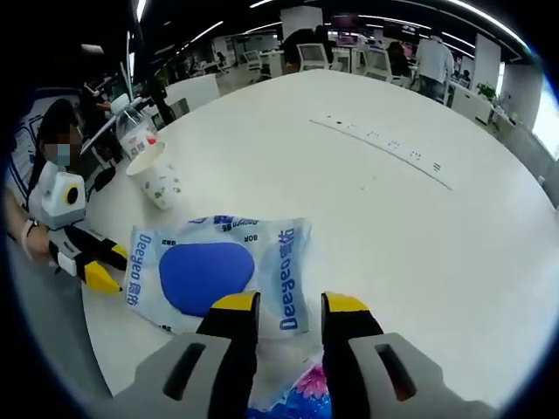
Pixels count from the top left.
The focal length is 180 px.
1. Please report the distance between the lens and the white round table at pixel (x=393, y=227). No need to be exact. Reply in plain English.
Close to 0.17 meters.
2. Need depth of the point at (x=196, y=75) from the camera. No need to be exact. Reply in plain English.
Somewhere near 3.64 meters.
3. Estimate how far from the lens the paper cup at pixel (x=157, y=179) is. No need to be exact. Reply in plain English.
That's 0.18 meters.
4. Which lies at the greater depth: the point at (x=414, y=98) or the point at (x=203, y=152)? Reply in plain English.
That's the point at (x=414, y=98).
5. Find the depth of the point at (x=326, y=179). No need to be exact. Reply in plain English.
About 0.23 meters.
